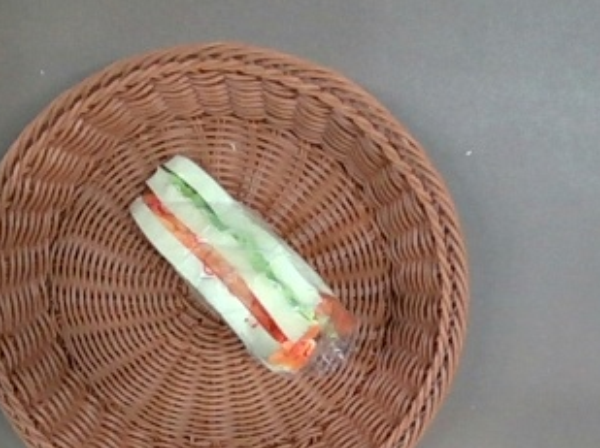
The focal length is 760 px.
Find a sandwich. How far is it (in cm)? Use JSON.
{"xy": [241, 264], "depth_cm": 39.0}
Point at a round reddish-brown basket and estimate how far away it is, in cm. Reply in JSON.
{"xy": [82, 384], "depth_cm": 50.1}
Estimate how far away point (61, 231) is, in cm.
47.6
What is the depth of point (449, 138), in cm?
46.1
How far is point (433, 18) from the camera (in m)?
0.443
